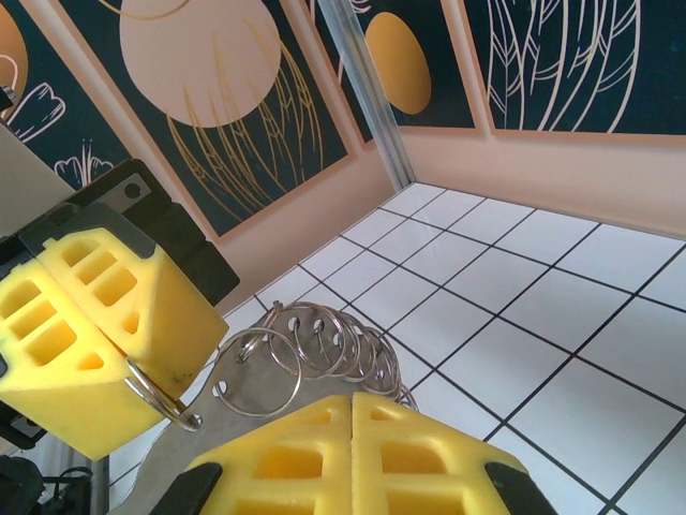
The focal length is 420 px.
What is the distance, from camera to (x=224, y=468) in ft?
0.206

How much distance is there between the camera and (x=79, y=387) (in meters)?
0.095

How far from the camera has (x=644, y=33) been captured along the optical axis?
0.410 m

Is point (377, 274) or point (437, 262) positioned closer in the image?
point (437, 262)

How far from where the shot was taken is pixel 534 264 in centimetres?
54.0

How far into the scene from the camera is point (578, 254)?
521mm

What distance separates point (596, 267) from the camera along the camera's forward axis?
1.617 feet

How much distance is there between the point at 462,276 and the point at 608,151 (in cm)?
23.3

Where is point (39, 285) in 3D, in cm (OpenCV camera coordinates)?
(-8.4, 0.7, 11.7)

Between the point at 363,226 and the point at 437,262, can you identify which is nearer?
the point at 437,262

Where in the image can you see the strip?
(230, 413)

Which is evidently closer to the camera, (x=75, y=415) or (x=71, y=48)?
(x=75, y=415)

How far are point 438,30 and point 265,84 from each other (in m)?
0.310

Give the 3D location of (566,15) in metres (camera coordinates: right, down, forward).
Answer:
(0.246, -0.270, 0.460)

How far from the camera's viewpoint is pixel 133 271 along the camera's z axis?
114mm

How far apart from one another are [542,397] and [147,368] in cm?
39.3

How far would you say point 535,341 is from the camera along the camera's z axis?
44.8 cm

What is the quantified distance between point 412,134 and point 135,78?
19.53 inches
